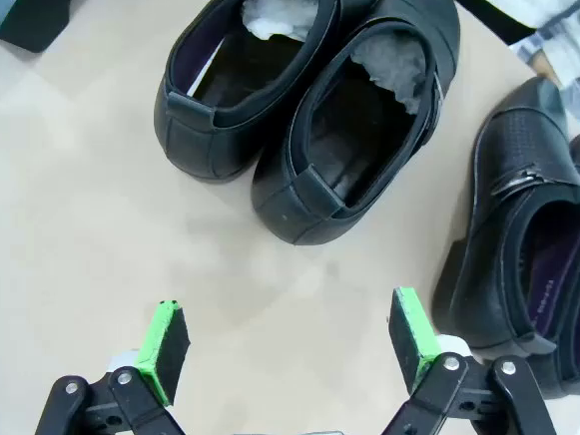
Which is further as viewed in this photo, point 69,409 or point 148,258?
point 148,258

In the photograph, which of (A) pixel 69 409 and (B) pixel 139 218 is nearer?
(A) pixel 69 409

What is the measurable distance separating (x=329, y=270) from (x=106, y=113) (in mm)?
213

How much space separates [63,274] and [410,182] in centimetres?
27.8

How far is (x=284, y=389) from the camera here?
0.236 metres

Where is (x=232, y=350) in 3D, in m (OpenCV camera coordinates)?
(-0.040, 0.093, 0.240)

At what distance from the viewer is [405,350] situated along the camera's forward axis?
11.1 centimetres

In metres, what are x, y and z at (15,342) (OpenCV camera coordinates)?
(-0.233, 0.107, 0.234)

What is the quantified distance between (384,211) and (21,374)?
33.0 centimetres

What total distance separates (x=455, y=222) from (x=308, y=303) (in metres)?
0.126

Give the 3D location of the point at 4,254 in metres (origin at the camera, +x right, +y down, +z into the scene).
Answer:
(-0.247, 0.032, 0.245)

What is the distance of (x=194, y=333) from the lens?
241 mm

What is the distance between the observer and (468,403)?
0.275 feet

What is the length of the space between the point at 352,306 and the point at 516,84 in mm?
256

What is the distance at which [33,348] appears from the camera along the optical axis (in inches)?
9.20

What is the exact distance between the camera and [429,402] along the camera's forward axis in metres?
0.074

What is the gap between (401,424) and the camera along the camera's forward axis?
6.9 cm

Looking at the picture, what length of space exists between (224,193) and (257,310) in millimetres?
87

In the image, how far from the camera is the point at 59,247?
249mm

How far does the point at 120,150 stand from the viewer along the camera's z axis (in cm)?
26.0

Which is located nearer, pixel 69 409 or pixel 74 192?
pixel 69 409
